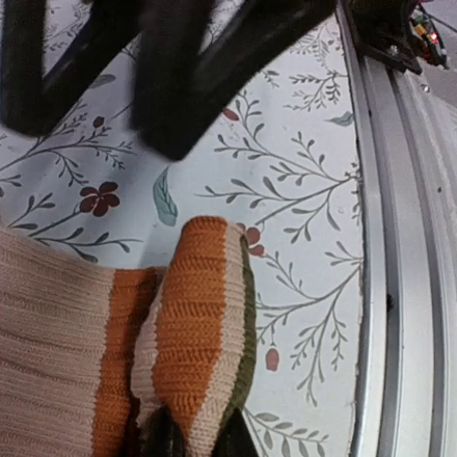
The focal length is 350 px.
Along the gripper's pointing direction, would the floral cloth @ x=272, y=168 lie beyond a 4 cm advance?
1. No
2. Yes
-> 2
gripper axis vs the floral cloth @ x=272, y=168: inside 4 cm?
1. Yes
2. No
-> 2
